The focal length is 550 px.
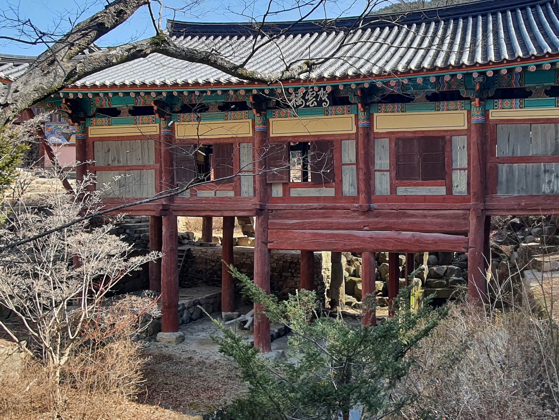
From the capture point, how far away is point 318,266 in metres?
14.0

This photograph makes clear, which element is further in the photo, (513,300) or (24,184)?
(24,184)

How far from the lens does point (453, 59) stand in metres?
8.21

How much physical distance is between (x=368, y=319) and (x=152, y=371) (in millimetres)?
3930

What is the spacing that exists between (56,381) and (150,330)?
4.22m

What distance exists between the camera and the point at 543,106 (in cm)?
767

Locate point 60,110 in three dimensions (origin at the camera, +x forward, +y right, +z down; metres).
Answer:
(10.68, -3.86, -1.81)

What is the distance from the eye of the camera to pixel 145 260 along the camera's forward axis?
895 centimetres

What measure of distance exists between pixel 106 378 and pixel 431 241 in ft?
16.1

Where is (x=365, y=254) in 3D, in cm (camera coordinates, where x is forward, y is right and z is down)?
(884, 146, 73)

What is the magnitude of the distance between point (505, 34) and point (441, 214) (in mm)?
3678

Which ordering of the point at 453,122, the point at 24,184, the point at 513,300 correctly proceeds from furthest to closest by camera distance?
the point at 24,184 → the point at 453,122 → the point at 513,300

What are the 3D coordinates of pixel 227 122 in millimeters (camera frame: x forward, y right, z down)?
(9788, -826, -1528)

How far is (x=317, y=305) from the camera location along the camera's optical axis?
18.5 ft

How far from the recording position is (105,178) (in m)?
10.7

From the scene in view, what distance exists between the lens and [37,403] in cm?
676

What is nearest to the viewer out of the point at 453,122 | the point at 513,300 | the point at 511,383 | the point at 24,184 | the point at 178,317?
the point at 511,383

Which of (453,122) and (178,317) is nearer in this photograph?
(453,122)

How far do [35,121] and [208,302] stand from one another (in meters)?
5.81

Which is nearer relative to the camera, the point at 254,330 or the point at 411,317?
the point at 411,317

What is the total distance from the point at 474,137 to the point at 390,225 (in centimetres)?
190

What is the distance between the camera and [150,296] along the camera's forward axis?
11.1 metres

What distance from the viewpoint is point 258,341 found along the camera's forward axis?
978 centimetres
